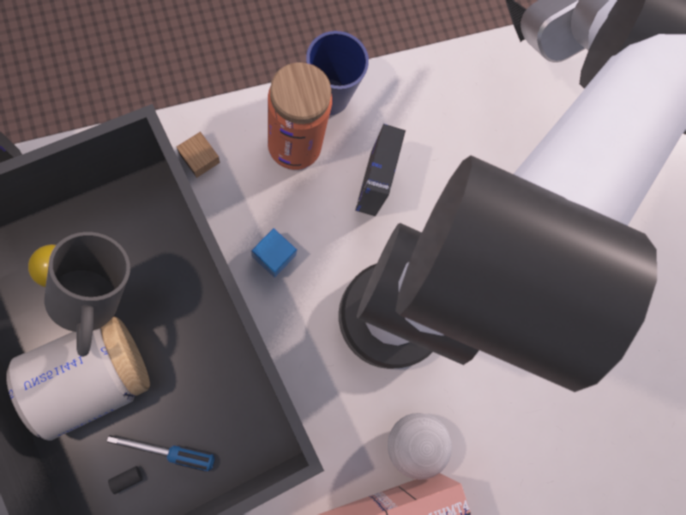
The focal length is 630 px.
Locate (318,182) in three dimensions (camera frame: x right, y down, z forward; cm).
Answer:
(-2.9, -8.8, 74.1)

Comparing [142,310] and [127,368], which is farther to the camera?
[142,310]

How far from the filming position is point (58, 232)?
69.2 cm

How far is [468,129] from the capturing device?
0.78m

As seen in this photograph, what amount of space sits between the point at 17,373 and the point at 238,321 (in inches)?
8.65

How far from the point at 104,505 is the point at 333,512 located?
23.3cm

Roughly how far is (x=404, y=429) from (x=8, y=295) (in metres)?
0.44

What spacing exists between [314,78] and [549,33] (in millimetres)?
220

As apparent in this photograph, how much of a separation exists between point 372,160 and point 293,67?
0.429ft

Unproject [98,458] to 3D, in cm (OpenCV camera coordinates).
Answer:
(-25.2, 20.7, 65.2)

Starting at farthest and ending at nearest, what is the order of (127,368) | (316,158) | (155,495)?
1. (316,158)
2. (155,495)
3. (127,368)

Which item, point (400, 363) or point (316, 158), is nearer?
point (400, 363)

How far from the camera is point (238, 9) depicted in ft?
5.10

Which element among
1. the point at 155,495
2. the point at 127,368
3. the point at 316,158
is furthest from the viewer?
the point at 316,158

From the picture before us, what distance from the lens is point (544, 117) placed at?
2.599 feet

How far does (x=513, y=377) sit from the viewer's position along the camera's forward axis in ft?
2.37

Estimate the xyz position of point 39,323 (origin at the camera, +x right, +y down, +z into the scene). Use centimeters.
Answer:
(-32.2, 6.9, 67.1)

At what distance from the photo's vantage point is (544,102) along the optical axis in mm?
796

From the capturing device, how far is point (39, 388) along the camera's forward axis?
1.892ft

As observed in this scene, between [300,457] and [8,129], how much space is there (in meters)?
1.17

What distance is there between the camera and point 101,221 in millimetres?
700

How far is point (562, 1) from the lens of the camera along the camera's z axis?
582 mm

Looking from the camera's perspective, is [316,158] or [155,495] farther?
[316,158]
